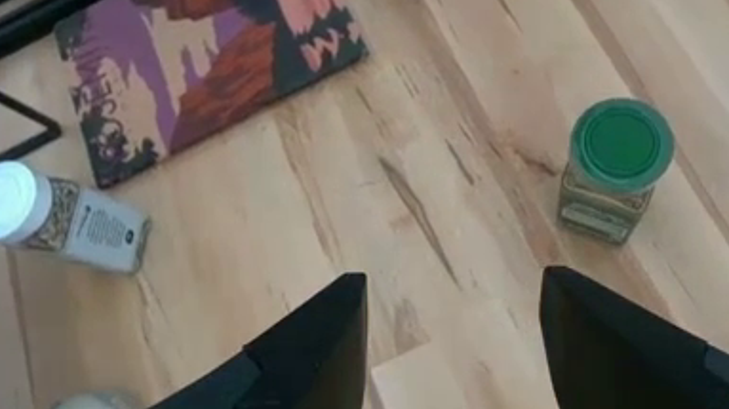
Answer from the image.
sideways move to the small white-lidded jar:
left by 0.21 m
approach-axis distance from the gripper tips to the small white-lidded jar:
0.20 m
